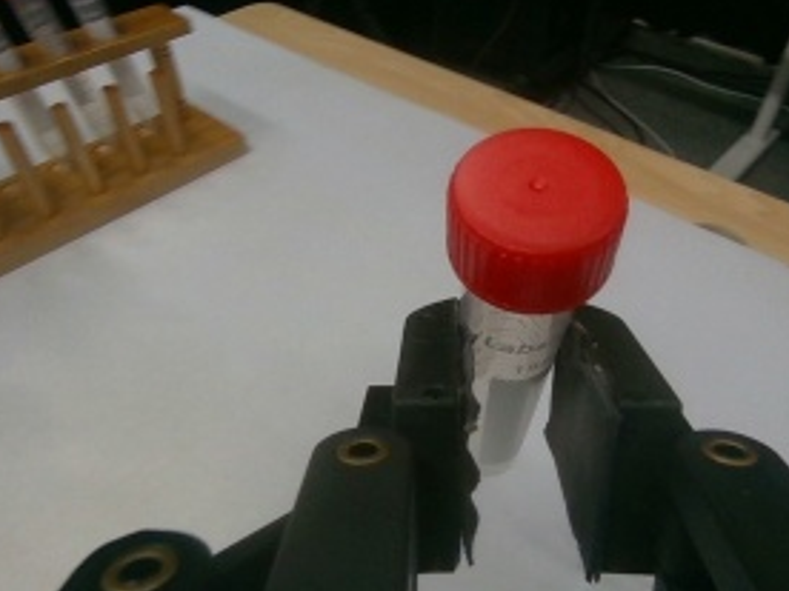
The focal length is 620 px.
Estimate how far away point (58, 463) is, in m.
0.27
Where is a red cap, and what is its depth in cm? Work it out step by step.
Location: (538, 201)
Edges: (538, 129), (538, 312)
Span in pixels = 312 - 129 = 183 px
True span ≈ 2.3 cm
Distance = focal length · true span / span in pixels = 620 · 2.3 / 183 = 7.8 cm
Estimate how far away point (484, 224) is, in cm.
7.1
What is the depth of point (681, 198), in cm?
45.1
